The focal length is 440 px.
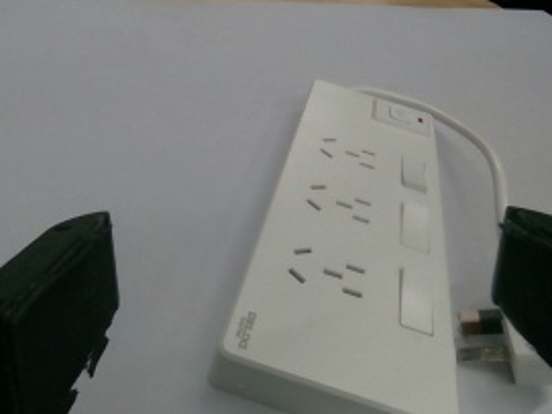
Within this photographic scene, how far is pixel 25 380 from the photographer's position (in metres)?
0.061

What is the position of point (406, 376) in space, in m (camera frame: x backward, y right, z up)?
(-0.158, 0.046, -0.060)

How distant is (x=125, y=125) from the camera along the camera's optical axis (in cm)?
26.3

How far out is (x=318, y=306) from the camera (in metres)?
0.170

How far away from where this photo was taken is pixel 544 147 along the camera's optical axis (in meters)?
0.356

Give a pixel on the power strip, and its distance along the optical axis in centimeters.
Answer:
(351,255), 19.3 centimeters

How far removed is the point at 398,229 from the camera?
212 mm

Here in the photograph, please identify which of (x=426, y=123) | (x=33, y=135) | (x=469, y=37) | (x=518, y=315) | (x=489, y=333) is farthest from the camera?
(x=469, y=37)

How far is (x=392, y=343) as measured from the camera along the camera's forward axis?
167mm

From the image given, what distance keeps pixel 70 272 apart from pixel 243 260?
141 millimetres

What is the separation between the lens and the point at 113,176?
0.758ft

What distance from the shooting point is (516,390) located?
0.193 metres

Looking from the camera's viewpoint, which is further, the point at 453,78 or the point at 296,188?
the point at 453,78

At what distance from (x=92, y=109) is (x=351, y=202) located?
16.9cm

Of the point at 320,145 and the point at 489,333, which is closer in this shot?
the point at 489,333

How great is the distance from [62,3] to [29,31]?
5.8 cm

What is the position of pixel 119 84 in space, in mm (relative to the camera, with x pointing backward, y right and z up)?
(-293, -106, 82)

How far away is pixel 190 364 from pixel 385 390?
2.85 inches
